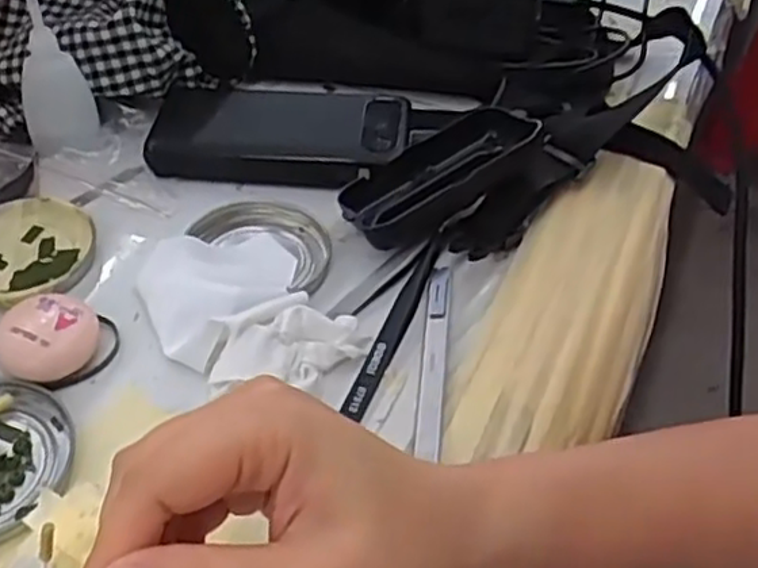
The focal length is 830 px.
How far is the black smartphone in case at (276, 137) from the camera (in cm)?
51.6
